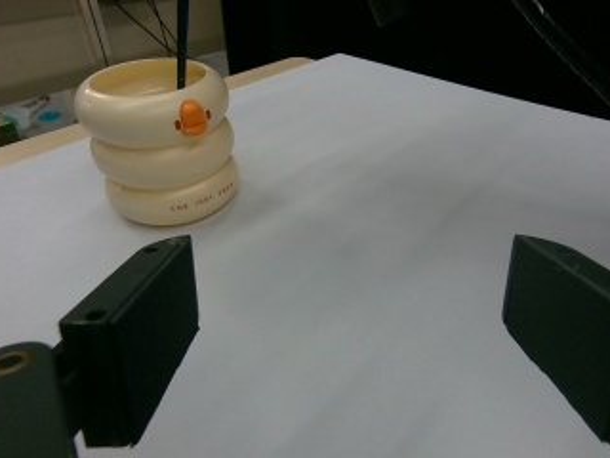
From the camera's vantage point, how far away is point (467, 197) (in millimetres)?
346

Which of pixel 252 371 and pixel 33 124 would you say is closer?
pixel 252 371

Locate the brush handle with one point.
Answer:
[182, 37]

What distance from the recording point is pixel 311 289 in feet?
0.87

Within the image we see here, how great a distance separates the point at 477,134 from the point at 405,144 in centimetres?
8.6

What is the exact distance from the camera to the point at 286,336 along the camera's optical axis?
237 mm

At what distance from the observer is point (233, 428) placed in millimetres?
196

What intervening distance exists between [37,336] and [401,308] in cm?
21.3

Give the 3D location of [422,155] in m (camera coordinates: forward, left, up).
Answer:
(0.402, -0.115, 0.072)

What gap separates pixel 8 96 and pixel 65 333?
1.83 meters

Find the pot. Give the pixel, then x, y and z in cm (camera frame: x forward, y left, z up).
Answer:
(164, 144), at (27.1, 9.1, 5.5)

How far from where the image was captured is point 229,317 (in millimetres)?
249

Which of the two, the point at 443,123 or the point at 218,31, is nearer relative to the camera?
the point at 443,123

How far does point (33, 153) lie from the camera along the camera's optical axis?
1.510ft

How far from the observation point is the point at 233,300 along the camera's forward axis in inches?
10.22

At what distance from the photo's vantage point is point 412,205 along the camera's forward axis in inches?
13.27

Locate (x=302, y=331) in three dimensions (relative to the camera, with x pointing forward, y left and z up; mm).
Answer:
(240, 1, -59)

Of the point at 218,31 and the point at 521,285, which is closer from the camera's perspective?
the point at 521,285

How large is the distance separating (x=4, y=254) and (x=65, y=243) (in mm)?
40
